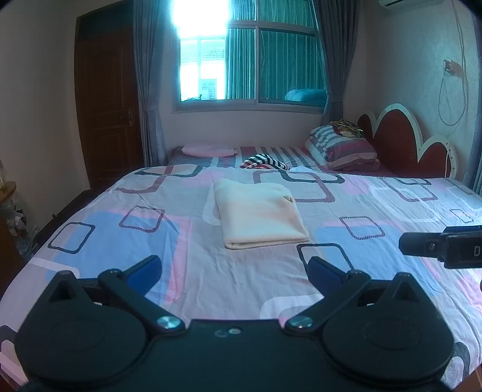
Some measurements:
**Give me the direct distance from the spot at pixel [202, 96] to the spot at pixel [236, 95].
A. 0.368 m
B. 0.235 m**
A

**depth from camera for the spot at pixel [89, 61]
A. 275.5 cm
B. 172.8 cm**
B

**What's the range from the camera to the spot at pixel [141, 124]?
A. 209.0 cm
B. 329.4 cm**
A

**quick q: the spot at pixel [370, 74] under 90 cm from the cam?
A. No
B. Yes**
A

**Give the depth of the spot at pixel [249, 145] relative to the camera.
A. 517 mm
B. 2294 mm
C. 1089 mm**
B

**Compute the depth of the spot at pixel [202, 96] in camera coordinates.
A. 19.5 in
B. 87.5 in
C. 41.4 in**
B

